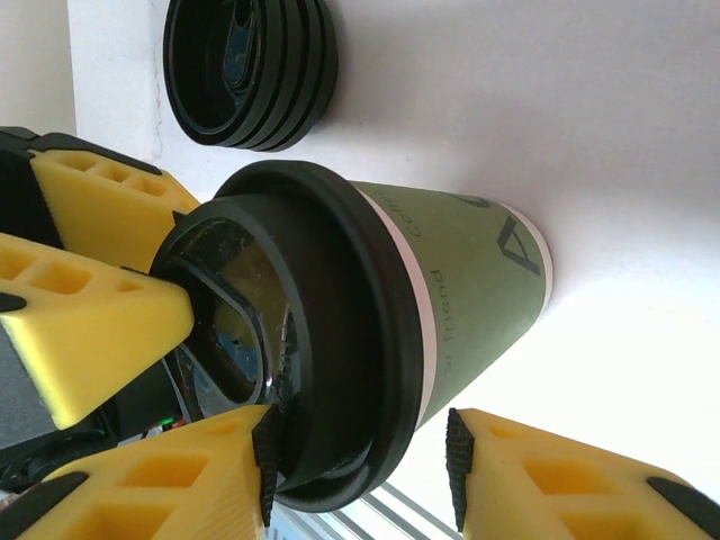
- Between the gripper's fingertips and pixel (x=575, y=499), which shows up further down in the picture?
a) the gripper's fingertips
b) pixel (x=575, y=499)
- b)
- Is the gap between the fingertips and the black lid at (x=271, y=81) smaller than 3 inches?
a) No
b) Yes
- a)
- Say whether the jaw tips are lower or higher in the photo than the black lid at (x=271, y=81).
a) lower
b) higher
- a)
